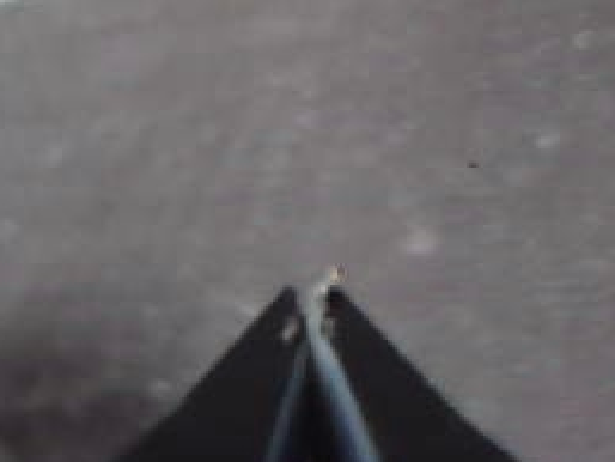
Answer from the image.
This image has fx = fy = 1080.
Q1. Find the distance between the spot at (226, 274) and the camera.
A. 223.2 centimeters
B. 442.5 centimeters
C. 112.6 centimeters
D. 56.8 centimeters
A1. D. 56.8 centimeters

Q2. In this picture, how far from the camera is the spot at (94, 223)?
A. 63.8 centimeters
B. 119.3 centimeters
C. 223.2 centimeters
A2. A. 63.8 centimeters

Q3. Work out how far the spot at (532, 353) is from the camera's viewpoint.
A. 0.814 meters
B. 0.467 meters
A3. B. 0.467 meters

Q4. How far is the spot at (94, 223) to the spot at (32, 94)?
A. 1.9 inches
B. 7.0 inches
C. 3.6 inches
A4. B. 7.0 inches

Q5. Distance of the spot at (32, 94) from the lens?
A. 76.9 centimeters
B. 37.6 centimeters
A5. A. 76.9 centimeters

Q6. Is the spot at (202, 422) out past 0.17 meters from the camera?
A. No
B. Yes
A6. A. No

